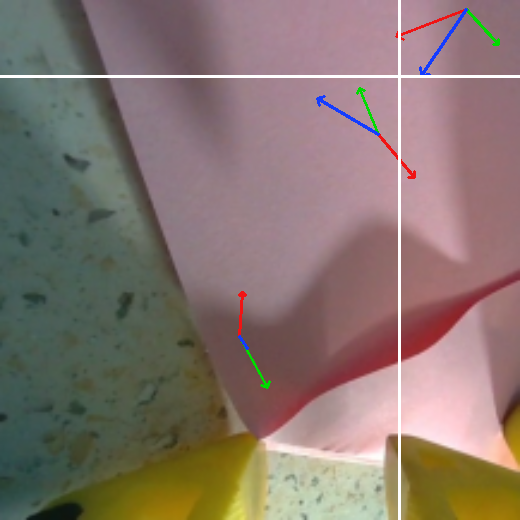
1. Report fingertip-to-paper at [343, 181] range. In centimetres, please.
About 5.5 cm.
